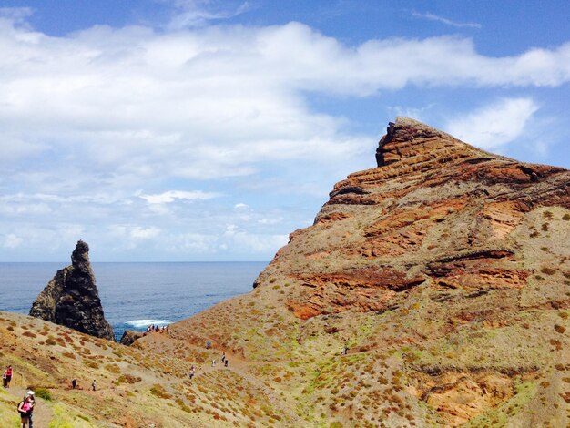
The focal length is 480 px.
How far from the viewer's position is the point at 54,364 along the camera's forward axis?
43.2 m

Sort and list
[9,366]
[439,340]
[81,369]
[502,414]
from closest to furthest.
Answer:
[9,366], [81,369], [502,414], [439,340]

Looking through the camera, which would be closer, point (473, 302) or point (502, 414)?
point (502, 414)

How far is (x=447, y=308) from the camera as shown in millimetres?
72438

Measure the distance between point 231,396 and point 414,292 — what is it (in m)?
35.5

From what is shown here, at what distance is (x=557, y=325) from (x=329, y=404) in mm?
32334

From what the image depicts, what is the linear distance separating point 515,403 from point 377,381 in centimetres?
1620

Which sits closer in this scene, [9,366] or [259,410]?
[9,366]

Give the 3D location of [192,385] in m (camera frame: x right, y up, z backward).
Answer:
(-10.72, -19.90, -55.12)

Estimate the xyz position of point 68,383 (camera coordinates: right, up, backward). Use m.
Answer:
(-18.49, -14.52, -40.66)

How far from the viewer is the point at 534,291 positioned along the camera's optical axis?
69438 millimetres

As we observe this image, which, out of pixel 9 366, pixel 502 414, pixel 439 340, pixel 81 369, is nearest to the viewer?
pixel 9 366

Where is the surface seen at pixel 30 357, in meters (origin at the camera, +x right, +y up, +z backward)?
(-22.37, -12.60, -41.78)

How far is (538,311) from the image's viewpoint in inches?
2616

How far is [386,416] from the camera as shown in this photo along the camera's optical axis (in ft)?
185

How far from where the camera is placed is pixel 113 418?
35906 mm

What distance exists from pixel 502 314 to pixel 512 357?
8.02 m

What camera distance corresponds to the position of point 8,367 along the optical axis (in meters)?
35.6

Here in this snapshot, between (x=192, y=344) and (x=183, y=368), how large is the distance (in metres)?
15.6

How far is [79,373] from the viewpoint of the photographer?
145 feet

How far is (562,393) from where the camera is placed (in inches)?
2148

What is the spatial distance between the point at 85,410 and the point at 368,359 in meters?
41.7

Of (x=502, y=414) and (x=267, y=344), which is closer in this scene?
(x=502, y=414)
